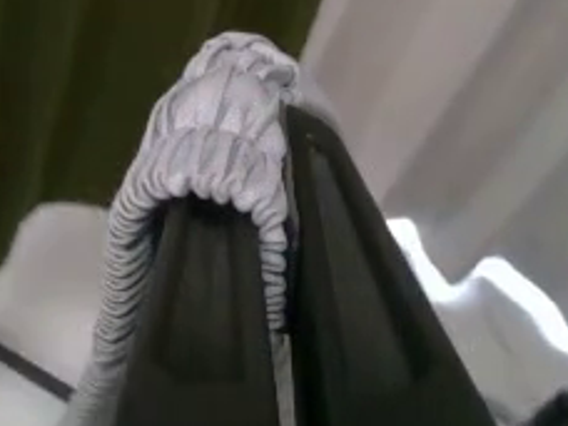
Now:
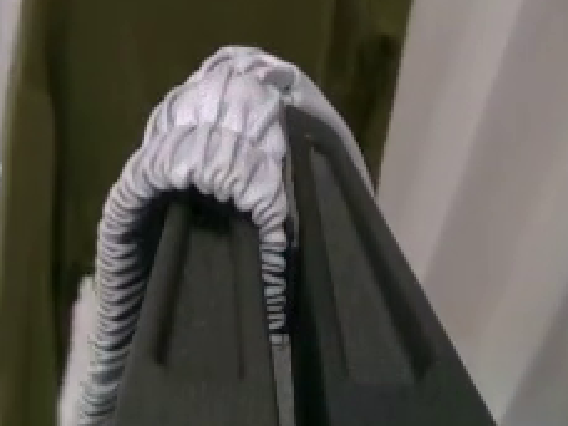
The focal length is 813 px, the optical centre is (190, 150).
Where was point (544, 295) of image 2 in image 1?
[441, 74]
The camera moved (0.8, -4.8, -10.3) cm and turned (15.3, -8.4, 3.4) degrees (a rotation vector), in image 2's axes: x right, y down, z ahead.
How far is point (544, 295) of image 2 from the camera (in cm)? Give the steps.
Same point in image 1: (441, 74)
Lens distortion: small
Without the rotation = (441, 74) rotated by (-15.3, 8.4, -3.4) degrees = (583, 275)
Parallax in x = 583 - 544 = 39 px
Pixels from centre = 583 - 190 = 393 px
Depth = (focal length * move right - pixels from centre * move ahead) / parallax = (813 * 0.8 - 393 * (-10.3)) / 39 = (650.4 - (-4047.9)) / 39 = 4698.3 / 39 = 120.5 cm
